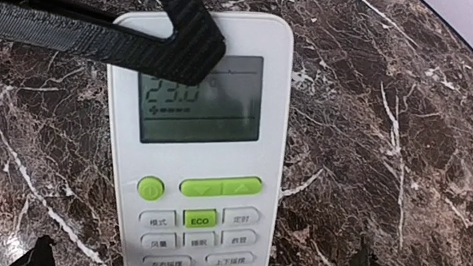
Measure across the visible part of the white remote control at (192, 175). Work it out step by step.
Real size ≈ 5.4 cm
Opposite edges: (115, 175), (280, 175)
Size in pixels = 280 - 115 = 165 px
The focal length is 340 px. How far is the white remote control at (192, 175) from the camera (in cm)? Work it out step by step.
Distance from the camera = focal length * real size / size in pixels = 340 * 5.4 / 165 = 11.1 cm
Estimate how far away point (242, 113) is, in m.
0.10
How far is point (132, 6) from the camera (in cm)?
37.8
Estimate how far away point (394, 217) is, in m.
0.26
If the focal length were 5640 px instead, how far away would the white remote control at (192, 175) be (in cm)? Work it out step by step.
Distance from the camera = focal length * real size / size in pixels = 5640 * 5.4 / 165 = 184.6 cm
